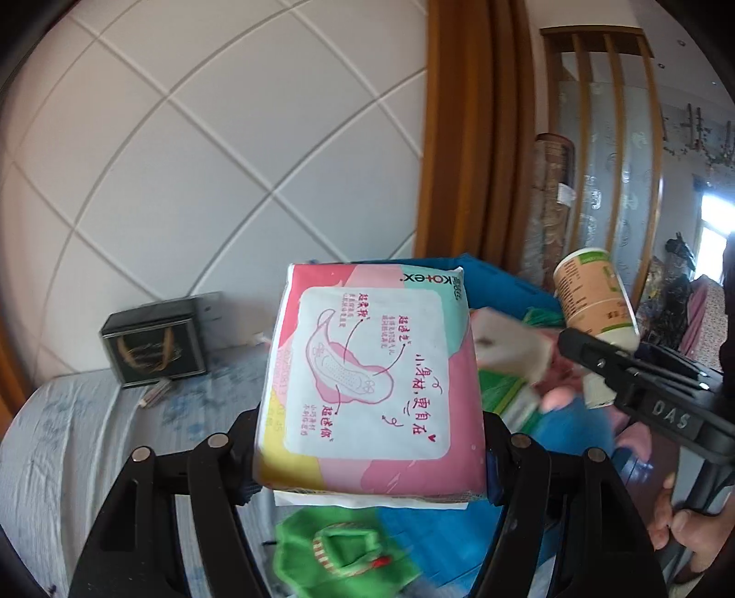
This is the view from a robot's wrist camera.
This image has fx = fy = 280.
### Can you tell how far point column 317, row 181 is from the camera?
693 mm

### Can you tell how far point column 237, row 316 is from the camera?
739 mm

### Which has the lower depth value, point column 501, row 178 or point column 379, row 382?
Point column 379, row 382

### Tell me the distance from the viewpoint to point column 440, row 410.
74 mm

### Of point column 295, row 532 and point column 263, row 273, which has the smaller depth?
Point column 295, row 532

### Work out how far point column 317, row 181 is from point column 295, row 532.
771 mm

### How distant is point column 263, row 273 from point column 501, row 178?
799 mm

